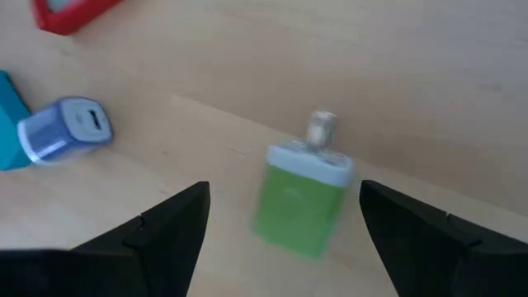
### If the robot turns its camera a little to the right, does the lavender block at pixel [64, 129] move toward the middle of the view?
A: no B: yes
A

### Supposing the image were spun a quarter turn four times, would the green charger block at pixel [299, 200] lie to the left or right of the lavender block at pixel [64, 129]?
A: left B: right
B

